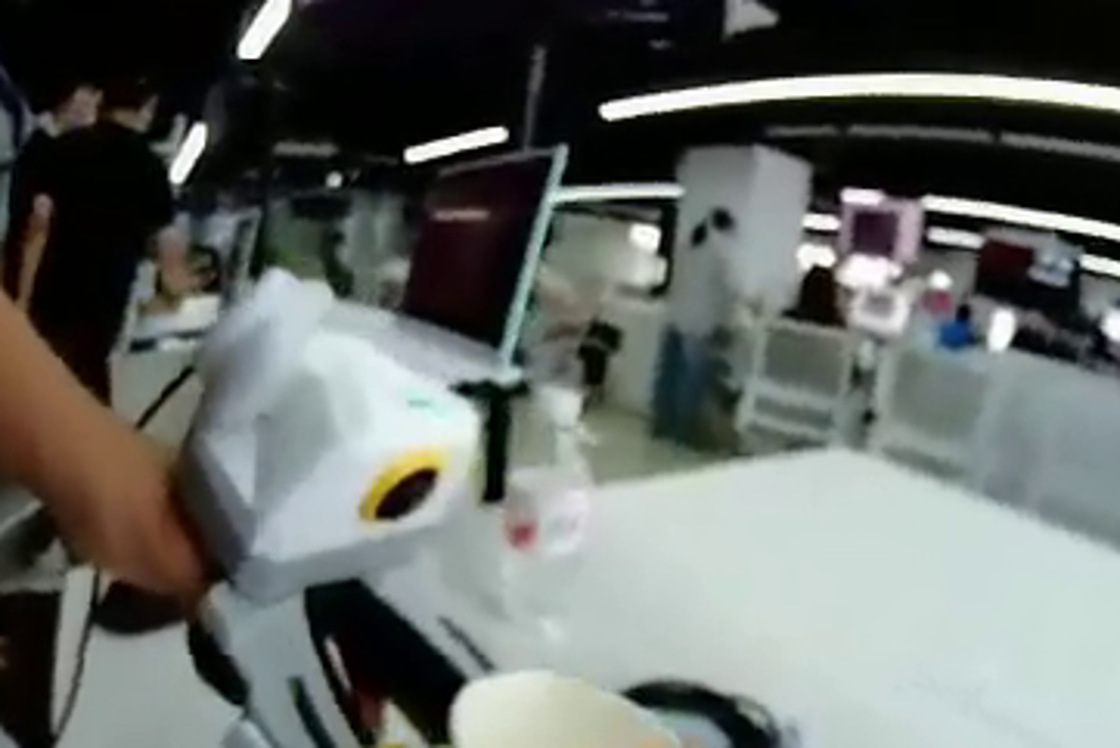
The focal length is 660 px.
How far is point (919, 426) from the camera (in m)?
2.236
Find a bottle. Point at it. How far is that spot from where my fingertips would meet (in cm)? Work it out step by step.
Where the fingertips would meet: at (593, 735), depth ≈ 12.8 cm
Bottle: at (547, 510), depth ≈ 46.2 cm
Forward = object depth - fingertip depth = 46.2 - 12.8 = 33.4 cm
Right of the fingertips ≈ -0.5 cm
Down from the fingertips ≈ -2.5 cm
Straight-line distance = √(forward² + right² + down²) = √(33.4² + (-0.5)² + (-2.5)²) = 33.5 cm
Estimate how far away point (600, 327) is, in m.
4.518
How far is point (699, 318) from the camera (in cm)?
362.7
